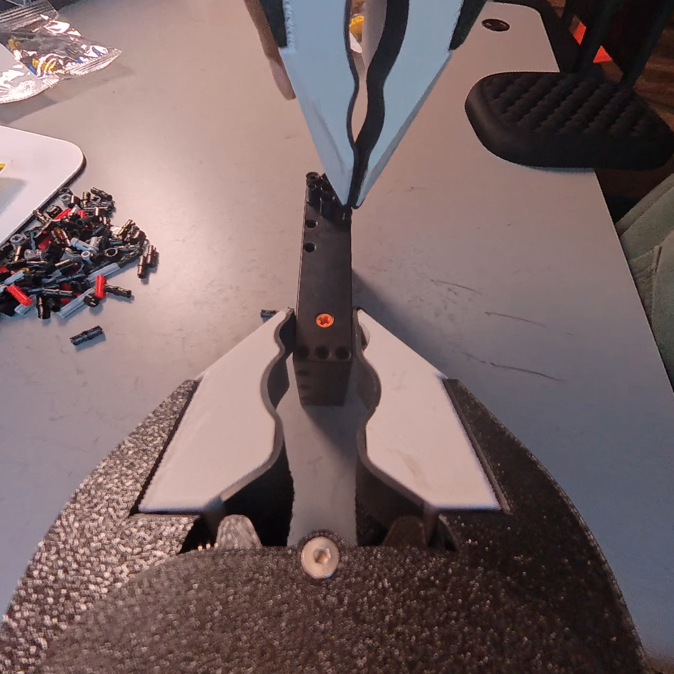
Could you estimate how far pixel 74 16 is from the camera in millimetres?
384

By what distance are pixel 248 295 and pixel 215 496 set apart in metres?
0.163

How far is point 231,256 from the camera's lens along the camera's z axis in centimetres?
22.6

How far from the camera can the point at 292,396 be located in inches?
7.06

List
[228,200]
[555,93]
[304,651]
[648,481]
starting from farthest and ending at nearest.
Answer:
[555,93] > [228,200] > [648,481] > [304,651]

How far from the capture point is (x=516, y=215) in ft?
0.869

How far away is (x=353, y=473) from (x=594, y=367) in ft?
0.520

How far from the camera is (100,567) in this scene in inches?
2.05

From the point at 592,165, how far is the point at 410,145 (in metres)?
0.160

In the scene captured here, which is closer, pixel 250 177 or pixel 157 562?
pixel 157 562

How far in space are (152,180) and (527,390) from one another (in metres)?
0.304

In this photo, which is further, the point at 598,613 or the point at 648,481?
the point at 648,481

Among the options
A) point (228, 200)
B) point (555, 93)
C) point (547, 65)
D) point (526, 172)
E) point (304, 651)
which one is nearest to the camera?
point (304, 651)

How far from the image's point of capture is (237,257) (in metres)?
0.226

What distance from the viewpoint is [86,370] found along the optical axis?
0.178 metres

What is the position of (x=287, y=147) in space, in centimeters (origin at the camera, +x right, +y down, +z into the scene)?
(-4.3, -16.4, 29.1)

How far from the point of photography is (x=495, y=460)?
7.2 centimetres

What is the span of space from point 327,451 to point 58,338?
0.552 ft

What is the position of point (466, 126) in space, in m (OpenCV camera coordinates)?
(0.122, -0.198, 0.323)

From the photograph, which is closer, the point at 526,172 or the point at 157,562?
the point at 157,562

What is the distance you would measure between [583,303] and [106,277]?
314mm

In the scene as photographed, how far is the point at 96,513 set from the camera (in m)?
0.060

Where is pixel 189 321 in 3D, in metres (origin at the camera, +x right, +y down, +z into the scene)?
(-0.090, -0.009, 0.198)
